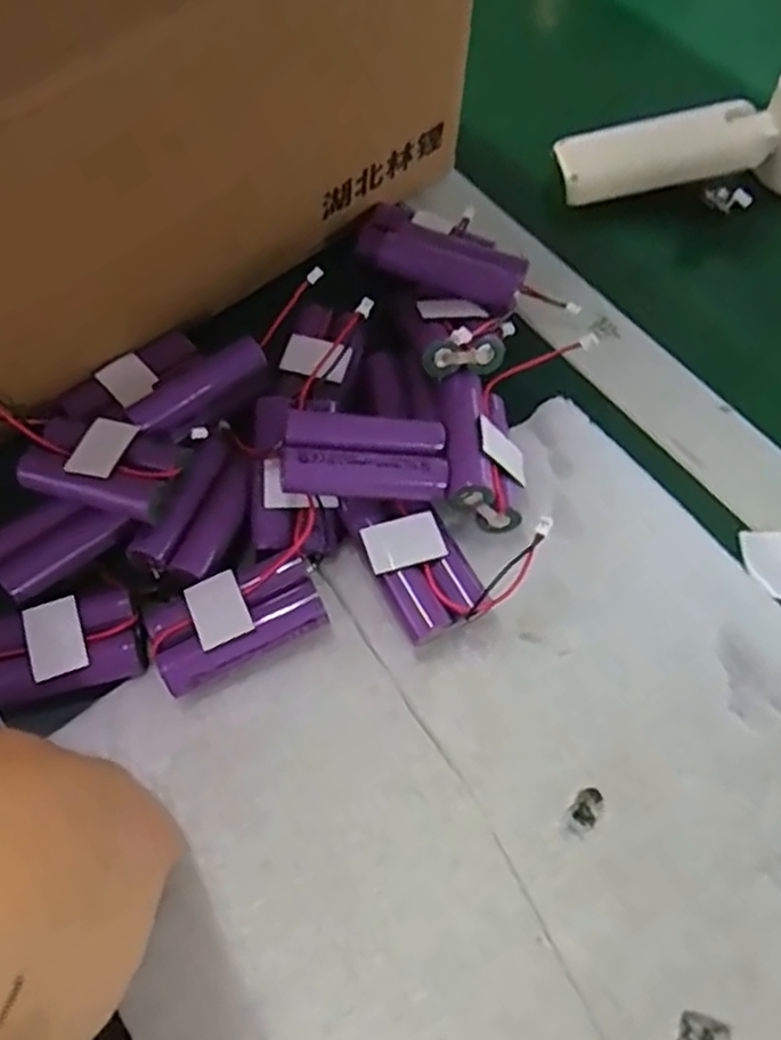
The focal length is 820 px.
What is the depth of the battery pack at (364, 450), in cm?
32.9
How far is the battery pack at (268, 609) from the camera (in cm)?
31.9
